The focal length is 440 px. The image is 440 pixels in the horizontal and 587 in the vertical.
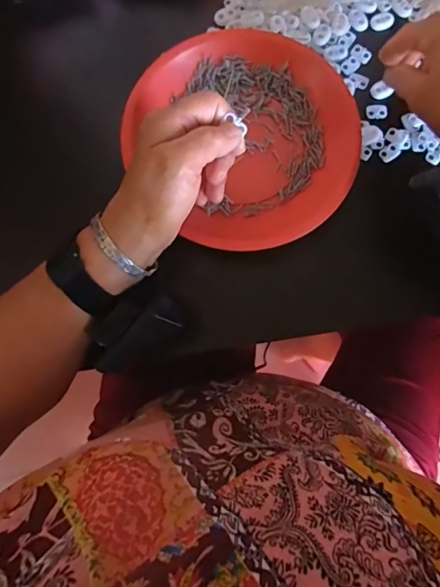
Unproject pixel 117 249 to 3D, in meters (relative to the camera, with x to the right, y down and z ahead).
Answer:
(-0.065, -0.030, 0.285)

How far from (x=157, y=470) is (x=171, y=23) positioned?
44.2cm

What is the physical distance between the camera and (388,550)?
0.729 ft

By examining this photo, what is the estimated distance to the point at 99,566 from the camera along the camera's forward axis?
215 mm

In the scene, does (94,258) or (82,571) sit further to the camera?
(94,258)

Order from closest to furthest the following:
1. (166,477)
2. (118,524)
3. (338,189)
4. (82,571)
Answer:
(82,571)
(118,524)
(166,477)
(338,189)

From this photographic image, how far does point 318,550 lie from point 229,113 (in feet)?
0.845

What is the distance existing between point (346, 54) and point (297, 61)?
5.4 cm

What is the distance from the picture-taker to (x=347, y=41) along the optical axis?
0.381 m

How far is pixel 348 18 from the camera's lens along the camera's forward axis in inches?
14.99

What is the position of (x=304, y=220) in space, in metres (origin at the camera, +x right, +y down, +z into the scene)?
(0.070, -0.062, 0.351)

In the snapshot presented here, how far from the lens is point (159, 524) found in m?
0.238

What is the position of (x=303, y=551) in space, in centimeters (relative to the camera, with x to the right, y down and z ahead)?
(4.2, 12.4, 22.5)

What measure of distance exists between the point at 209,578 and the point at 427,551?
0.111m

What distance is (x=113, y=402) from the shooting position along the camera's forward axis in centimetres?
48.4

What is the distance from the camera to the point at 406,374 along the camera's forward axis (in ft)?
1.918

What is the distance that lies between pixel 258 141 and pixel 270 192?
4.7 centimetres

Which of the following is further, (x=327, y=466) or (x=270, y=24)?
(x=270, y=24)

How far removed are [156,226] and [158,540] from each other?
0.558 feet

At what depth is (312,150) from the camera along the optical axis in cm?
36.9

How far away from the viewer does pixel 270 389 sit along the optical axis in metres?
0.387

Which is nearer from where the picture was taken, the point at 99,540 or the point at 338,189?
the point at 99,540

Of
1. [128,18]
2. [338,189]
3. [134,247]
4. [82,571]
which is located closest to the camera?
[82,571]
